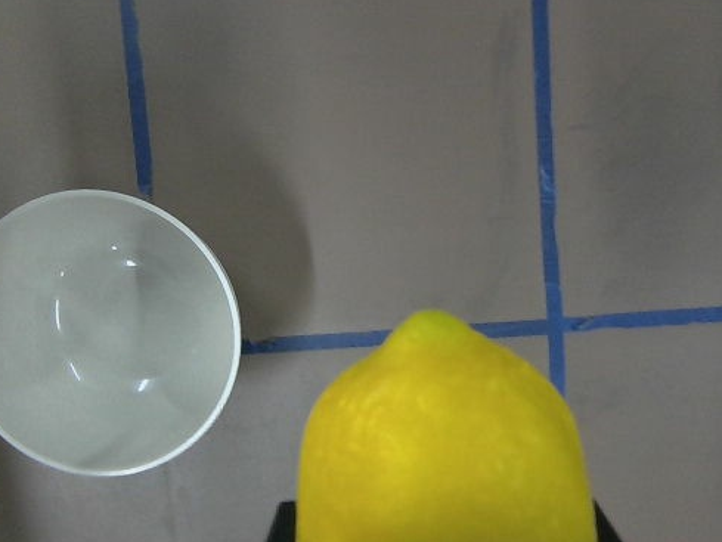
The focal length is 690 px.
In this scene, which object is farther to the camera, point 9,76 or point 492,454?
point 9,76

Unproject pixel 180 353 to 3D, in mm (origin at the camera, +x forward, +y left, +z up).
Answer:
(432, 112, -52)

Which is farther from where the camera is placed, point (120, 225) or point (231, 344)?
point (120, 225)

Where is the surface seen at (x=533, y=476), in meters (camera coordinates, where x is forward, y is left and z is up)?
(0.125, -0.032, -0.038)

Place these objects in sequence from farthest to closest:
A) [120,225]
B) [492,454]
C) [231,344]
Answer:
[120,225]
[231,344]
[492,454]

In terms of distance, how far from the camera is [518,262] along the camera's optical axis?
420 mm

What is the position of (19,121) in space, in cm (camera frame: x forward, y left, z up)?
(42.2, 20.5, 9.0)

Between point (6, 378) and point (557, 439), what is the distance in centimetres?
34.5

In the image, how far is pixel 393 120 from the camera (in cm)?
41.4

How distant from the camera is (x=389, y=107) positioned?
1.356 ft

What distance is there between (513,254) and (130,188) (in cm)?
23.7

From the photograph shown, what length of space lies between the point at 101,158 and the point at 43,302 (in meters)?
0.09

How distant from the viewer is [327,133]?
41.6 cm

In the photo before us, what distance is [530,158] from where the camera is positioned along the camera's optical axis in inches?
16.27

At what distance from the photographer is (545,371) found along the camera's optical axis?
426 mm

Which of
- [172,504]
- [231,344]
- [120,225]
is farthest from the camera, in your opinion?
[172,504]

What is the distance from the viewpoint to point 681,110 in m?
0.41

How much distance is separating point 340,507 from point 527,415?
1.58 inches

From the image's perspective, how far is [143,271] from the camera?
429 millimetres

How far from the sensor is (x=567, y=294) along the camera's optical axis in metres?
0.42

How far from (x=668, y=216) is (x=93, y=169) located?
1.150 feet

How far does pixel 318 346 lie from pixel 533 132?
0.608 feet

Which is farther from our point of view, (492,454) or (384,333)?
(384,333)
